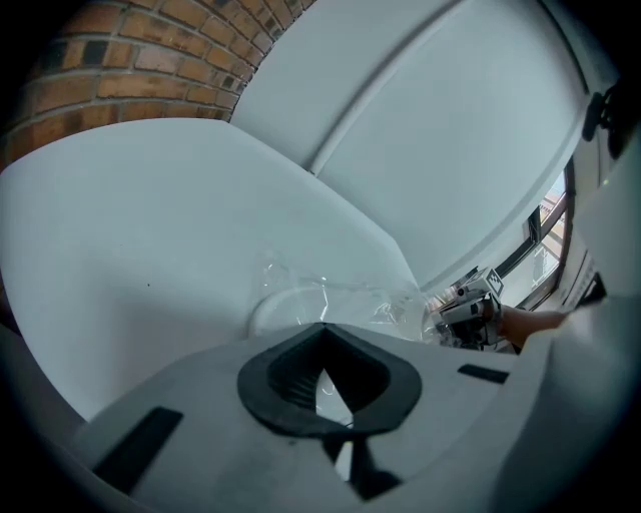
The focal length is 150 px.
Along the camera's viewing axis, pixel (445, 175) is 46.4 centimetres out.
Of pixel (358, 334) and pixel (310, 195), the one in front from the camera's view is pixel (358, 334).
Measured from the camera, pixel (298, 210) sits behind pixel (204, 211) by 11.9 centimetres.
The camera sees pixel (371, 221) at a depth of 52.8 centimetres.
Going straight from pixel (358, 334) to pixel (444, 168) covers 69.6 centimetres.
Pixel (444, 168) is at a depth of 45.1 centimetres.
